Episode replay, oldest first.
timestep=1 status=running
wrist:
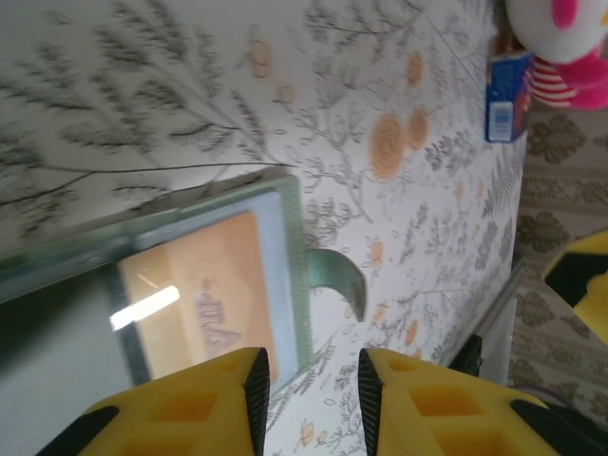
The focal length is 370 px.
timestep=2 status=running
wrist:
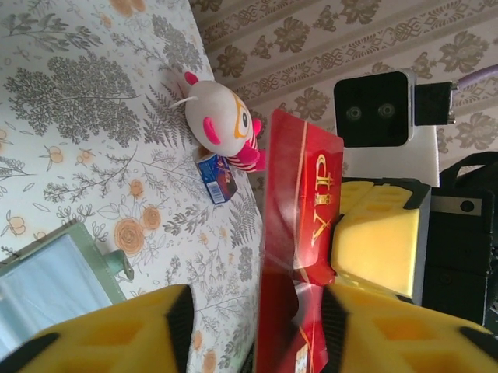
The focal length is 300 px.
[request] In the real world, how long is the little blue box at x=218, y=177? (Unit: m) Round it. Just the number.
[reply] 0.07
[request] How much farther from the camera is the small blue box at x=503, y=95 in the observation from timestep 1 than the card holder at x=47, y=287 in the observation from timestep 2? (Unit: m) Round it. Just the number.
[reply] 0.10
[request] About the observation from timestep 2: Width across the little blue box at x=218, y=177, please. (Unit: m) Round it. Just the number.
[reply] 0.05
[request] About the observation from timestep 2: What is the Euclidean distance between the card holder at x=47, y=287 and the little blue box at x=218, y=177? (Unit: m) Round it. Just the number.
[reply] 0.28
